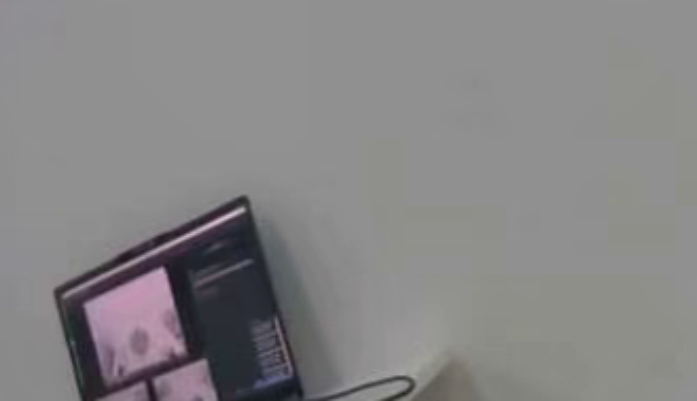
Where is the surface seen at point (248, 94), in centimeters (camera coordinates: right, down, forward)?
(-11.7, -12.8, 91.0)

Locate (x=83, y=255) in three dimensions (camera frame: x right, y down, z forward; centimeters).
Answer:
(-37.1, 8.2, 107.6)

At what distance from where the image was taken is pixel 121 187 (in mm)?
1028

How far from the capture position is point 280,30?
87.9 centimetres

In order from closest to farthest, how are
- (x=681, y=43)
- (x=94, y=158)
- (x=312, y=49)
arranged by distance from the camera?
(x=681, y=43)
(x=312, y=49)
(x=94, y=158)

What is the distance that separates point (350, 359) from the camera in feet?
2.840

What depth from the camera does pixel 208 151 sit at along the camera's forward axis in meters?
0.948

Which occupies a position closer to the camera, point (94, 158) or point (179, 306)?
point (179, 306)

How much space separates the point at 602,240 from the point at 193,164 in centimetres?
53.8

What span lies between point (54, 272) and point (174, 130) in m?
0.314

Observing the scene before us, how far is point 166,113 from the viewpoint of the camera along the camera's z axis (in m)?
0.977

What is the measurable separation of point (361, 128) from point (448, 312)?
9.33 inches

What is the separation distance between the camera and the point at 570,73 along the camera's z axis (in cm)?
70.5

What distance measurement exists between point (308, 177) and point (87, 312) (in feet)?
1.339

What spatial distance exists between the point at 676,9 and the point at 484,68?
8.08 inches

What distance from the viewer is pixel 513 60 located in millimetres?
735

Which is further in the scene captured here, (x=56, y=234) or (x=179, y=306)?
(x=56, y=234)

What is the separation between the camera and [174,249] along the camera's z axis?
965mm

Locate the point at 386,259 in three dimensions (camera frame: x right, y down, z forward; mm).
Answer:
(47, 71, 830)

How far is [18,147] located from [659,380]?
94.7 centimetres

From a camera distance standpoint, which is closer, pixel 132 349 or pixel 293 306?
pixel 293 306

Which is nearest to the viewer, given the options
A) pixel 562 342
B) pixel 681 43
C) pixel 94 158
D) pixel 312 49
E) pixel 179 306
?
pixel 681 43

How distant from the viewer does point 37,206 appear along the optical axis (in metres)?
1.112
